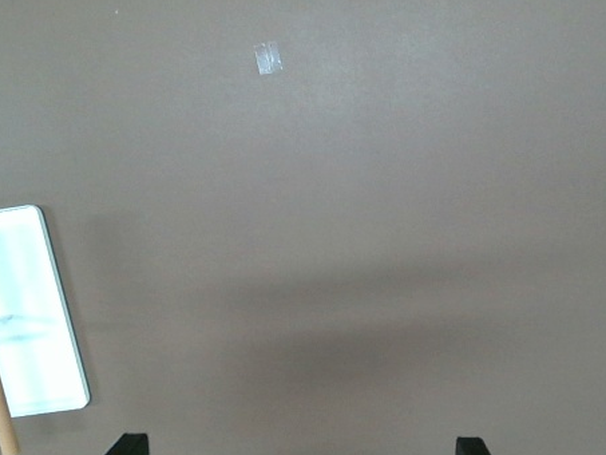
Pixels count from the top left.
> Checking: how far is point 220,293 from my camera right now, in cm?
About 58.6 centimetres
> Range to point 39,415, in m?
About 0.629 metres
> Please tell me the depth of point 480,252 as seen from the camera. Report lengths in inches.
About 21.6 inches
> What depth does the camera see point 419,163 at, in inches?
About 21.4 inches
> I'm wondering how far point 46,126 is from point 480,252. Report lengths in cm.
About 48.8 centimetres
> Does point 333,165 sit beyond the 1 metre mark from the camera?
No
